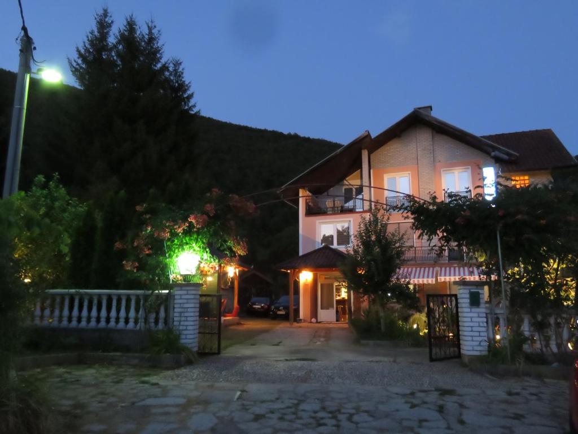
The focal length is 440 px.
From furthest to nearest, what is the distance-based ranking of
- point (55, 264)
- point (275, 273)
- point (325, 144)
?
point (325, 144) > point (275, 273) > point (55, 264)

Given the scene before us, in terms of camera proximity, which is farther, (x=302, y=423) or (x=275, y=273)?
(x=275, y=273)

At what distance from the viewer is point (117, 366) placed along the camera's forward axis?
26.1ft

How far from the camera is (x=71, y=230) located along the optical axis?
11.6m

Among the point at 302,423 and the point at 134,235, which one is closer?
the point at 302,423

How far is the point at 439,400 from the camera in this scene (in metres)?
5.74

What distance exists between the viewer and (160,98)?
2208 cm

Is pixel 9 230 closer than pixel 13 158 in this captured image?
Yes

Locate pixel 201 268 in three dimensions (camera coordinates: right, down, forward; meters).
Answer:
(-2.03, 1.19, 10.23)

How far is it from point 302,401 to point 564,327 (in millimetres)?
5053

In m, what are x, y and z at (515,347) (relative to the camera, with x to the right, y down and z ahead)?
(3.94, 2.27, 7.70)

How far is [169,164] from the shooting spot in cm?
2066

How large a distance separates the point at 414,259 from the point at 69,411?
1950 centimetres

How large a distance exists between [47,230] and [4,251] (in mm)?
2868

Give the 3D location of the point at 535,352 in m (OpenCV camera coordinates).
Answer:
(4.31, 2.37, 7.75)

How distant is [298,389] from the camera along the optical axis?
6.31 meters

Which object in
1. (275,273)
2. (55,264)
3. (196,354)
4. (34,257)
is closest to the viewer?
(34,257)

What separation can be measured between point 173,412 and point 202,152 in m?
19.7

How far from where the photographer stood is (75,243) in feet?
33.7

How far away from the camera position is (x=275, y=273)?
46.4 meters

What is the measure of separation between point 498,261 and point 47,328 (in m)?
8.98

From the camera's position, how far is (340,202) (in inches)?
989

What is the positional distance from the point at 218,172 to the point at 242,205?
43.4m
